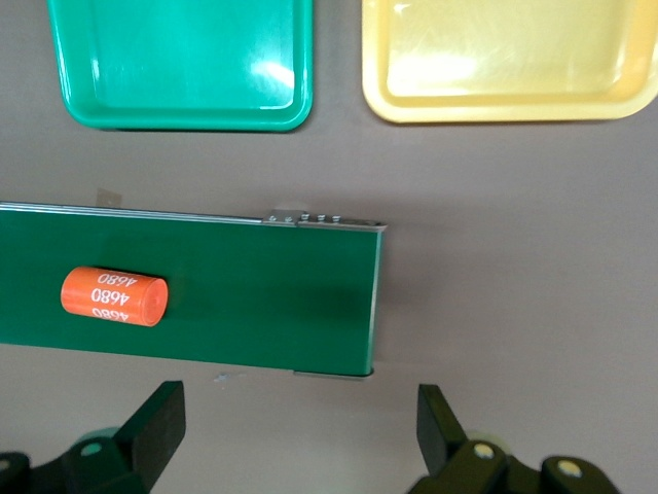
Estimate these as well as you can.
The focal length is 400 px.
If you covered the right half of this photo with your hand, would most of the orange cylinder @ x=95, y=292 still be visible?
=> yes
If the image is split into two equal columns numbered 0 and 1 from the right, which holds the orange cylinder @ x=95, y=292, column 0 or column 1?
=> column 1
